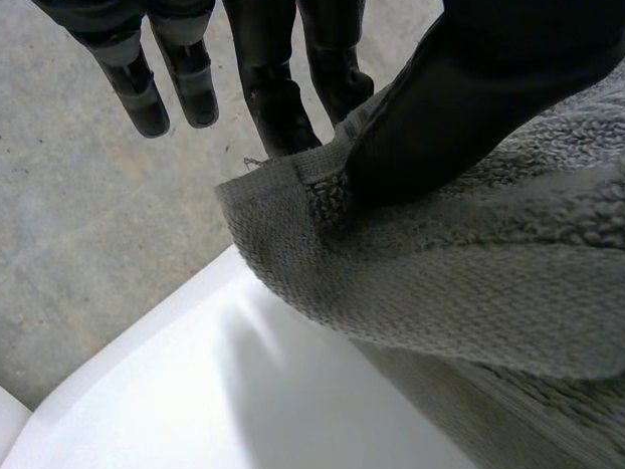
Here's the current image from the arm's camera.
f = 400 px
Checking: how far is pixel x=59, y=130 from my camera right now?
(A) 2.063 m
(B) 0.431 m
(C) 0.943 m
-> B
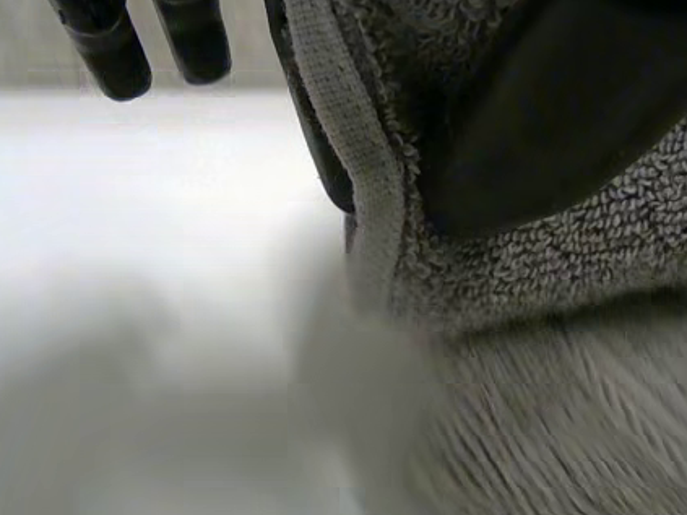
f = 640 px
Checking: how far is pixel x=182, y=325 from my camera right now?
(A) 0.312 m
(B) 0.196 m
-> A
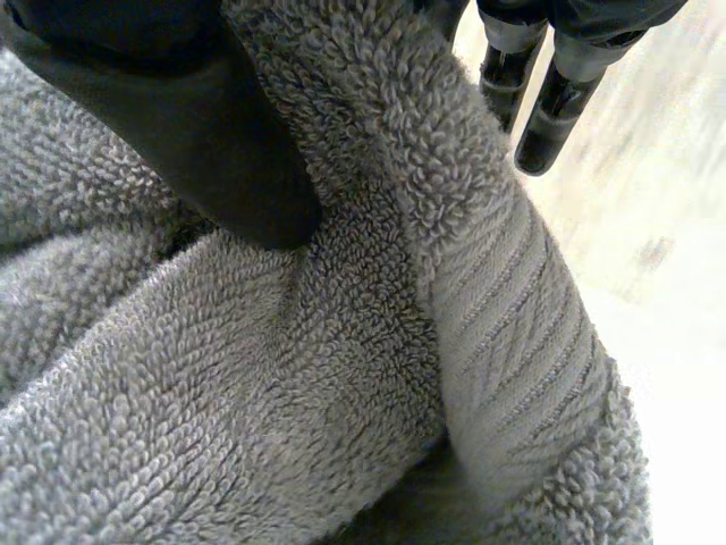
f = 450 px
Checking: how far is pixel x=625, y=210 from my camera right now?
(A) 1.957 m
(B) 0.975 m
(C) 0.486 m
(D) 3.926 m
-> C
